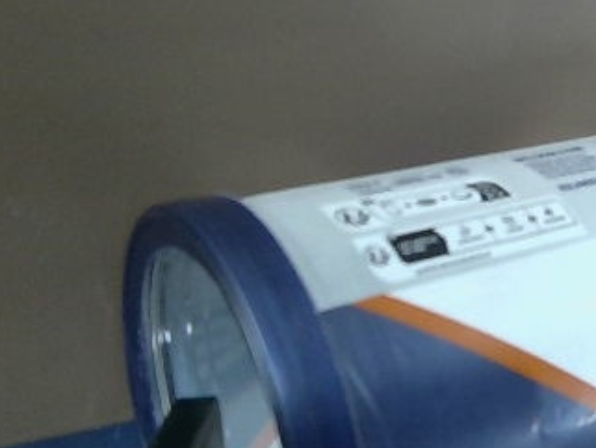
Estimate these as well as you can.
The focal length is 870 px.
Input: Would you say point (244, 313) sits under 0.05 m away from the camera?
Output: No
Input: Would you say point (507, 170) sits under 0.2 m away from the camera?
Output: Yes
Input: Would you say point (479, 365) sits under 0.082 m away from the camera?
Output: No
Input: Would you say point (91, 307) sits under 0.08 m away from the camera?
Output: No
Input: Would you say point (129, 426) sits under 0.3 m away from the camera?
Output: Yes
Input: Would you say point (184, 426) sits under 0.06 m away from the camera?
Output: No
